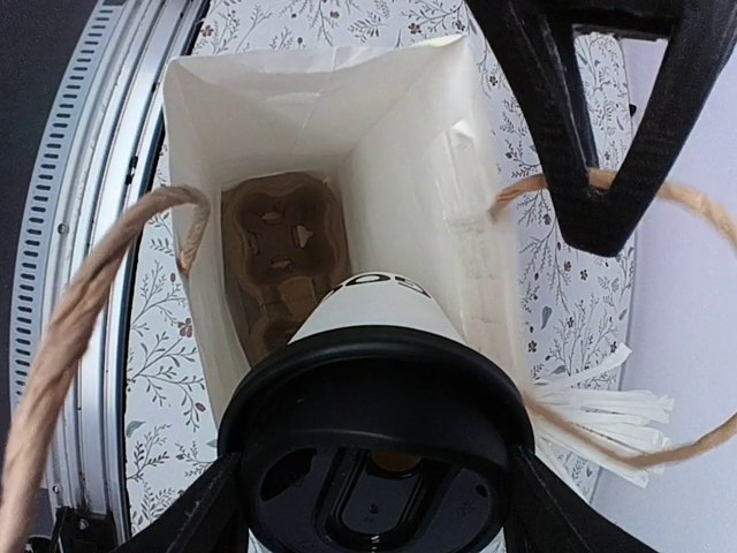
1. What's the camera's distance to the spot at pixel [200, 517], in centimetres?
6.5 cm
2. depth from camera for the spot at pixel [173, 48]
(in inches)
13.1 in
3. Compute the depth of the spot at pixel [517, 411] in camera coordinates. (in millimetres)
88 mm
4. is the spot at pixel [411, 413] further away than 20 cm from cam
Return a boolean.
False
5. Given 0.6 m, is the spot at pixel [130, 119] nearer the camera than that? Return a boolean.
True
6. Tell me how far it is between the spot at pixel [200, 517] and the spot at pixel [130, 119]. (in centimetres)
38.6 cm
